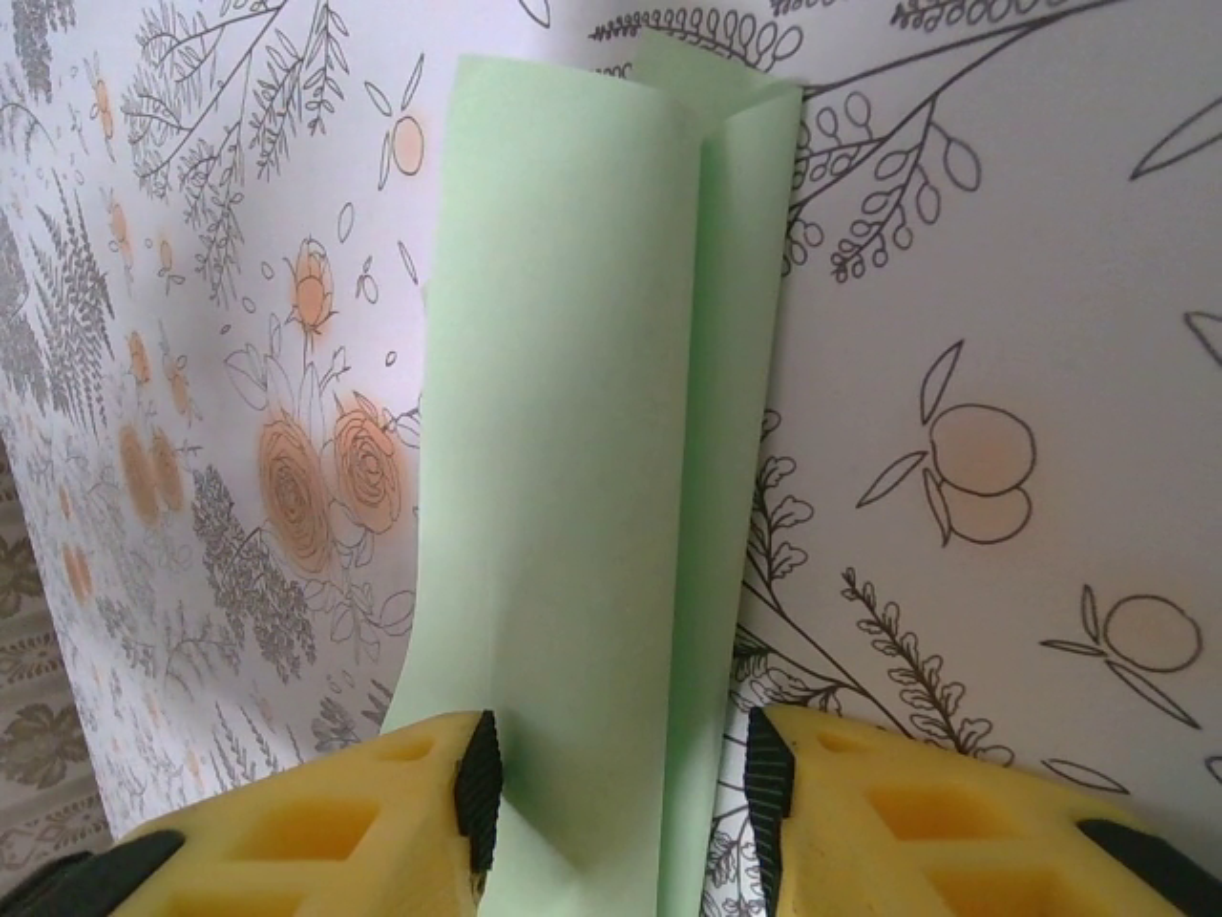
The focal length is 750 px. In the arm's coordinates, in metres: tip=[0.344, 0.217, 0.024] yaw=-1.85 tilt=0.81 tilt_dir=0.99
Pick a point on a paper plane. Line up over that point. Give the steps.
Paper plane: pixel (573, 383)
Going straight down, the gripper lands at: (626, 742)
Error right in the image ≈ 0.002 m
Error up in the image ≈ 0.045 m
Image right, in the arm's axes = (cos(yaw), sin(yaw)) = (cos(-1.85), sin(-1.85)) = (-0.276, -0.961)
Image up, in the arm's axes = (-sin(yaw), cos(yaw)) = (0.961, -0.276)
Move = error right · image right + error up · image up = 0.002 · (-0.276, -0.961) + 0.045 · (0.961, -0.276) = (0.043, -0.014) m
Target = tip + move = (0.344, 0.217) + (0.043, -0.014) = (0.387, 0.203) m
Distance to move = √(0.043² + (-0.014)²) = 0.045 m
Lined up before moving (within 0.02 m)? 0.045 ≥ 0.02, so no
